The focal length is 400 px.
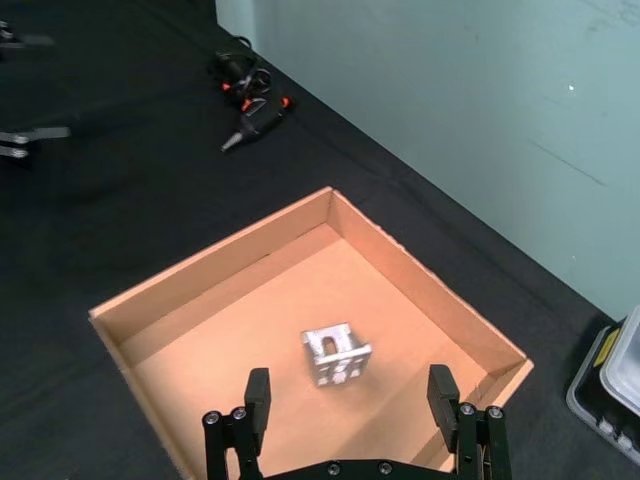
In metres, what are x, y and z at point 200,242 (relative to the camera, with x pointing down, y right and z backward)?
(0.001, -0.099, -0.330)

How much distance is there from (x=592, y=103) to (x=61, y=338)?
62.4cm

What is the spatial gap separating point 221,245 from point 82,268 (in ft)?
0.377

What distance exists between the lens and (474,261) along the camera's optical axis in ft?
1.161

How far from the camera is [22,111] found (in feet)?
1.323

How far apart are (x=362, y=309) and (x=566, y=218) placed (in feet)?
1.498

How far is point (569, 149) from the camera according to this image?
21.49 inches

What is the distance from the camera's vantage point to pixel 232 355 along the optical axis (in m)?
0.270

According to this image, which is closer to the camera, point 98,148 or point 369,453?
point 369,453

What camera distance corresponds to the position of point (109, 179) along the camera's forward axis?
1.184ft

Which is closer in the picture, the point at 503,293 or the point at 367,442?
the point at 367,442

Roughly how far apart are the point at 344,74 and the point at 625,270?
0.608 metres

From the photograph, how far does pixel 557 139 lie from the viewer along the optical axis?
55.1cm

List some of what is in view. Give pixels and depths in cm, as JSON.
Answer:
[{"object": "box", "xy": [201, 275], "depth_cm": 28.4}]

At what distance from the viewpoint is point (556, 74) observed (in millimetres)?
516

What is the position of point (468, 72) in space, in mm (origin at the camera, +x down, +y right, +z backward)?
(-262, 232, -608)

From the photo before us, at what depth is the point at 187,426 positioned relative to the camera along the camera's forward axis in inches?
9.40

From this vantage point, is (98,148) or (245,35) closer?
(98,148)
